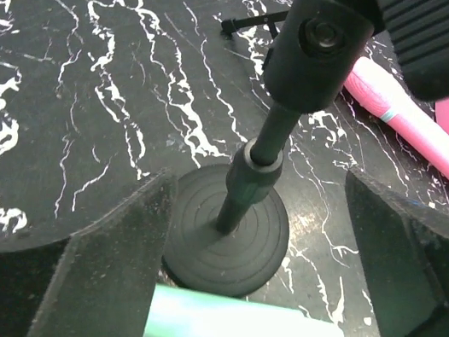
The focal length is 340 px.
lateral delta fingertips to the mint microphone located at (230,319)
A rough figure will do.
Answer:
I'd say 2 centimeters left.
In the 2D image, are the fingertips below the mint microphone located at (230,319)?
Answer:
No.
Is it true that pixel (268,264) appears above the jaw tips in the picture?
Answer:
No.
